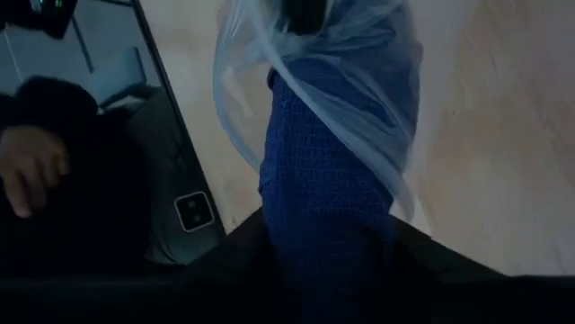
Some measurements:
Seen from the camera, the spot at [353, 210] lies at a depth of 2.9 inches.
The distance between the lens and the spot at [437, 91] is 8.2 inches.
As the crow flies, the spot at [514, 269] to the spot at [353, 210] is 7.7 inches.
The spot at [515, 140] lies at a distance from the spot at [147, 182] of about 27.5 inches.
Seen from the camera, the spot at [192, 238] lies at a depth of 25.0 inches.
